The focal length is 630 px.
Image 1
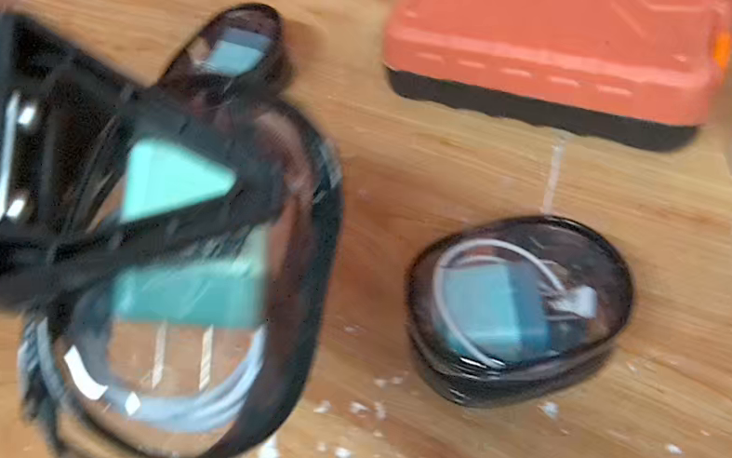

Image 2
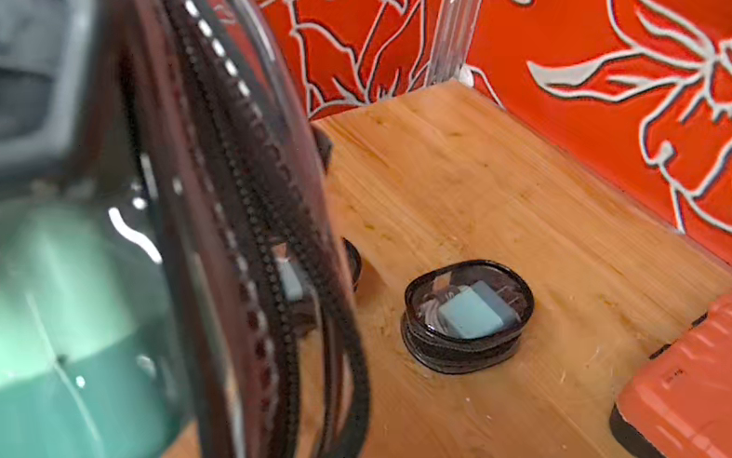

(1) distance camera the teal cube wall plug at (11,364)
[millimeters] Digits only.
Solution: 68
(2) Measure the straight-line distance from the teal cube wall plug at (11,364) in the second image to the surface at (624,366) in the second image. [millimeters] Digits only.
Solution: 541
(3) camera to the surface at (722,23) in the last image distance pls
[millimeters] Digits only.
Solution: 629
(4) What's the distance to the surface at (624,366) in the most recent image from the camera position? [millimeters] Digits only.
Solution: 544
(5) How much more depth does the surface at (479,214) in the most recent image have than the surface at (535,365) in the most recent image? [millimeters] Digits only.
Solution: 132
